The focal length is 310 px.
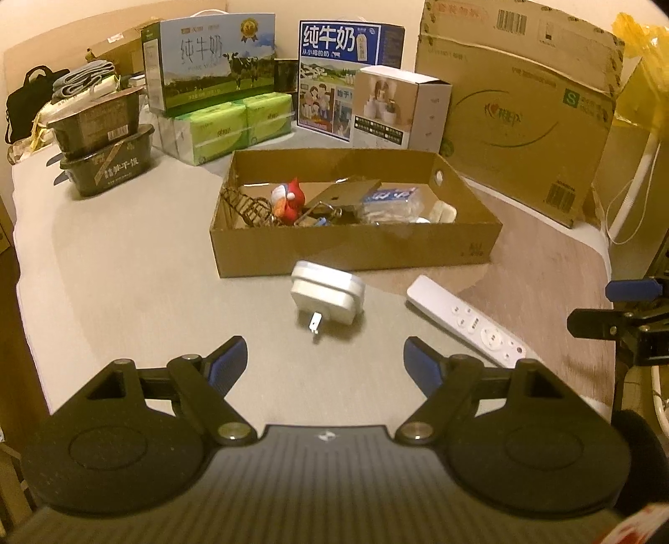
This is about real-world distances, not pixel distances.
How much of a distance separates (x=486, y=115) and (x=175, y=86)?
0.58 m

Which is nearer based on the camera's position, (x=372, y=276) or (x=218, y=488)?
(x=218, y=488)

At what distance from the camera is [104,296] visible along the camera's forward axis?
0.958 feet

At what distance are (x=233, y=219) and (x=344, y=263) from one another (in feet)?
0.54

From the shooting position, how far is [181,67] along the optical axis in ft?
1.48

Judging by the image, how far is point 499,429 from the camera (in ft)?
0.18

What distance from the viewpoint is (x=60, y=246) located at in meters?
0.35

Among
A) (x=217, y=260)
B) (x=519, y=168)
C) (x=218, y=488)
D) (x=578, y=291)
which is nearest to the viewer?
(x=218, y=488)

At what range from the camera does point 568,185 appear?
0.43m

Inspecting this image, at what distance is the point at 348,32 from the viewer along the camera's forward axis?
1.639ft

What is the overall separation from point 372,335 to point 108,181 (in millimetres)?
538

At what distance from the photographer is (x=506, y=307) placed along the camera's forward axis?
1.051 feet

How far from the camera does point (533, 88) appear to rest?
0.38 metres

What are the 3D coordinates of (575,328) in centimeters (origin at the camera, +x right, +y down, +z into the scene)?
(15.9, 4.0, 14.8)

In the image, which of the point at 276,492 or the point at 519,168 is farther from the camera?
the point at 519,168

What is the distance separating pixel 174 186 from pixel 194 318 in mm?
300

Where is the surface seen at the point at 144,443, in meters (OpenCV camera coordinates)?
(-0.038, 0.037, 0.049)
